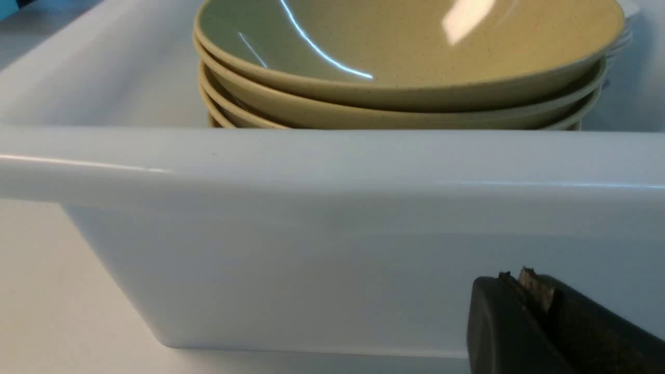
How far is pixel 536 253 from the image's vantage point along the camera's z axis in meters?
0.165

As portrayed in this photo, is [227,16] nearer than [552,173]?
No

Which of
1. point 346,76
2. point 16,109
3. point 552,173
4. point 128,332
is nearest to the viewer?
point 552,173

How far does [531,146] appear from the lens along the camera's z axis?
0.132 meters

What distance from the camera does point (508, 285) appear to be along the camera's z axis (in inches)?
4.23

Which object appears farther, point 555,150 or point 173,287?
point 173,287

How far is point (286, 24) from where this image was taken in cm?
30.7

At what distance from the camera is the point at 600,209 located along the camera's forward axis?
0.407 feet

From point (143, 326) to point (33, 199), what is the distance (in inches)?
5.21

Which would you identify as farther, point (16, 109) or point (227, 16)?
point (227, 16)

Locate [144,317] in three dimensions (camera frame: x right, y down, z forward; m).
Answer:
(-0.089, 0.058, 0.220)

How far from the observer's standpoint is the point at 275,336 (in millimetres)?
225

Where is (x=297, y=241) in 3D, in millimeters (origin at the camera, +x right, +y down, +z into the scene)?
(-13, 18, 169)

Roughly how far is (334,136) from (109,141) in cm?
6.5

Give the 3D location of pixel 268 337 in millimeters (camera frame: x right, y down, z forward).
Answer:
(-32, 70, 226)

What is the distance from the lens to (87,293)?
0.268m

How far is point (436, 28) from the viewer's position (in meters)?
0.321

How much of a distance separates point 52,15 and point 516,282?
83.5 cm

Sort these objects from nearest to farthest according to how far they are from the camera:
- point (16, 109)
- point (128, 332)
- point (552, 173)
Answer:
point (552, 173) → point (16, 109) → point (128, 332)

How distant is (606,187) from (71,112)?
195mm

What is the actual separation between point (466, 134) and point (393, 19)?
21.7 cm

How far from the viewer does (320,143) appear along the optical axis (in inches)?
5.31
